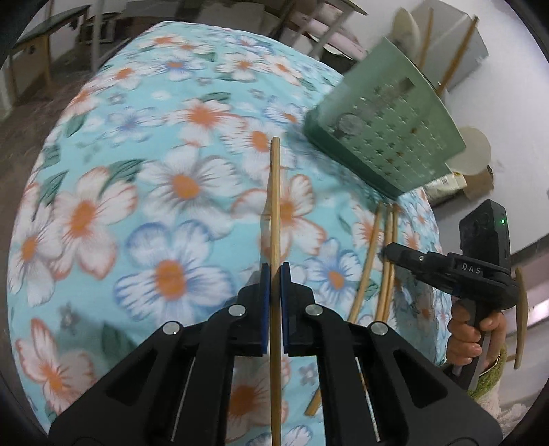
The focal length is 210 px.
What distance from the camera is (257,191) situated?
0.146 metres

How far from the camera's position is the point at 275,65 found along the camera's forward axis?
23.2 centimetres

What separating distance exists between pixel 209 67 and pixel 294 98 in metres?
0.109

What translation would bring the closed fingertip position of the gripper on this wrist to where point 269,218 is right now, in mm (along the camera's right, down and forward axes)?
(-4, -35, 15)

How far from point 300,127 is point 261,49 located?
0.162 m

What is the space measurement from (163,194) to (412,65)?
0.678 feet

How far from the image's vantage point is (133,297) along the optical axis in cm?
8.4

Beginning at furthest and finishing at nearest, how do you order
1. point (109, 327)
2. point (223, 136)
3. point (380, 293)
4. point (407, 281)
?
point (407, 281), point (380, 293), point (223, 136), point (109, 327)

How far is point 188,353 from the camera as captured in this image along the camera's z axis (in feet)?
0.205

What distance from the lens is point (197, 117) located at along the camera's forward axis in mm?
148

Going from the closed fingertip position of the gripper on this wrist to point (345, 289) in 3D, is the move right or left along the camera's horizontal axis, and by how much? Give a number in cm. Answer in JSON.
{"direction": "right", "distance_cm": 5.6}

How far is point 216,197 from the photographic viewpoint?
0.424 feet

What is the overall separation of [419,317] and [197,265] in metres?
0.262

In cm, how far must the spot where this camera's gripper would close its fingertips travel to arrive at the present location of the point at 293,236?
3.3

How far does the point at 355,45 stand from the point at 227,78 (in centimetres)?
200.9

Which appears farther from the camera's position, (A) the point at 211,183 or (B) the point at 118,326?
(A) the point at 211,183

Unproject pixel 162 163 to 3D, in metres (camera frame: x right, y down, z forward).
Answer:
(-0.070, -0.034, 0.115)

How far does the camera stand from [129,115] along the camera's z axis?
122 mm

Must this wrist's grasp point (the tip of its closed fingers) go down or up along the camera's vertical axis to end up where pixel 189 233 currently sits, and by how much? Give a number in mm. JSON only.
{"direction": "up", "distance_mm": 26}

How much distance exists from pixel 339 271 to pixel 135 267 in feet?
0.467

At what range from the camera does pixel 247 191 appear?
142 millimetres

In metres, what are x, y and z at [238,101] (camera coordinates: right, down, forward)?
(-0.036, -0.113, 0.178)

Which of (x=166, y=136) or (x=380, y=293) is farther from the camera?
(x=380, y=293)

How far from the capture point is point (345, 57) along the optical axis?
134.5cm

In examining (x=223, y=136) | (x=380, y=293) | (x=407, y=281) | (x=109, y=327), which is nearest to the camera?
(x=109, y=327)

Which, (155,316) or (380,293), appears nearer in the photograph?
(155,316)

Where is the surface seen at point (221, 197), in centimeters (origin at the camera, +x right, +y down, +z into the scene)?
(-3.5, -1.3, 13.1)
